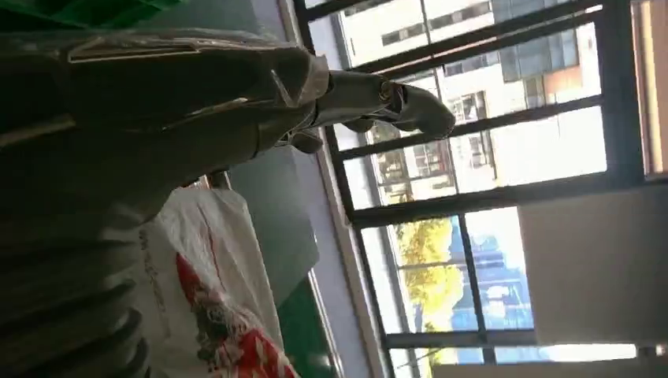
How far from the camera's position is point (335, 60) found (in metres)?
2.658

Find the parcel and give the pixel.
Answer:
[213,299]
